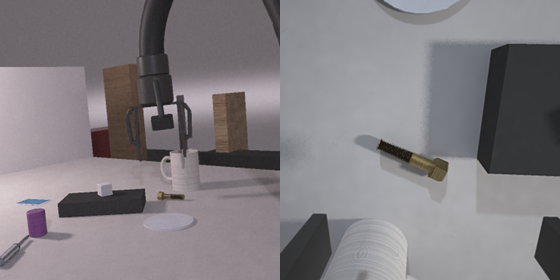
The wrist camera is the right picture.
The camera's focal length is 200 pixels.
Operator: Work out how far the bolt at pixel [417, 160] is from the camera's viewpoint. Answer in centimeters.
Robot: about 17.8 centimeters
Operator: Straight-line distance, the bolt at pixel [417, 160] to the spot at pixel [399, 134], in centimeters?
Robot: about 3.0 centimeters
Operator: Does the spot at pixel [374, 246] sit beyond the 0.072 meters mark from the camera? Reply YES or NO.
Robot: YES
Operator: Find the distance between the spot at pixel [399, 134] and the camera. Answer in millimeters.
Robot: about 186 millimeters
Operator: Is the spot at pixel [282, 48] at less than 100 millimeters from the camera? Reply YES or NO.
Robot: NO
